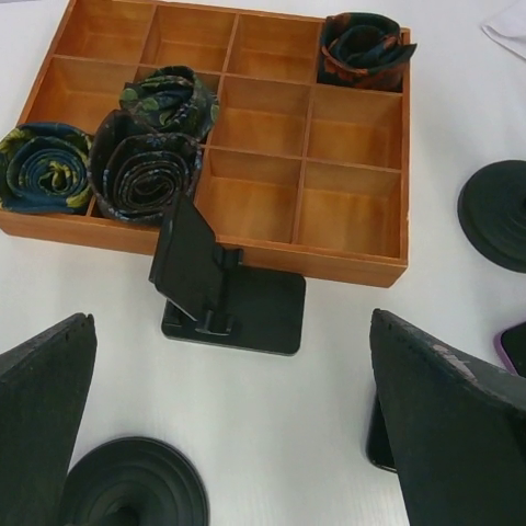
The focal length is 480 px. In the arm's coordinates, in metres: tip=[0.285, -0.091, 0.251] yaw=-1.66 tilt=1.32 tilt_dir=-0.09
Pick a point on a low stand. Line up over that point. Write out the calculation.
Low stand: pixel (215, 315)
Where the gripper would land: (235, 420)
Error right in the image ≈ -0.014 m
Error up in the image ≈ 0.070 m
Image right, in the arm's axes = (cos(yaw), sin(yaw)) = (cos(-1.66), sin(-1.66)) = (-0.089, -0.996)
Image up, in the arm's axes = (-sin(yaw), cos(yaw)) = (0.996, -0.089)
Move = error right · image right + error up · image up = -0.014 · (-0.089, -0.996) + 0.070 · (0.996, -0.089) = (0.071, 0.008) m
New position = tip + move = (0.285, -0.091) + (0.071, 0.008) = (0.356, -0.083) m
Distance to move = √(0.071² + 0.008²) = 0.071 m
Lined up already (within 0.02 m)? 0.071 ≥ 0.02, so no
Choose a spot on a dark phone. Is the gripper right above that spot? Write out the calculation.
Dark phone: pixel (376, 443)
Where the gripper would land: (235, 420)
Error right in the image ≈ 0.106 m
Error up in the image ≈ -0.019 m
Image right, in the arm's axes = (cos(yaw), sin(yaw)) = (cos(-1.66), sin(-1.66)) = (-0.089, -0.996)
Image up, in the arm's axes = (-sin(yaw), cos(yaw)) = (0.996, -0.089)
Move = error right · image right + error up · image up = 0.106 · (-0.089, -0.996) + (-0.019) · (0.996, -0.089) = (-0.028, -0.104) m
New position = tip + move = (0.285, -0.091) + (-0.028, -0.104) = (0.257, -0.195) m
Distance to move = √((-0.028)² + (-0.104)²) = 0.108 m
Lined up (within 0.02 m)? 0.108 ≥ 0.02, so no
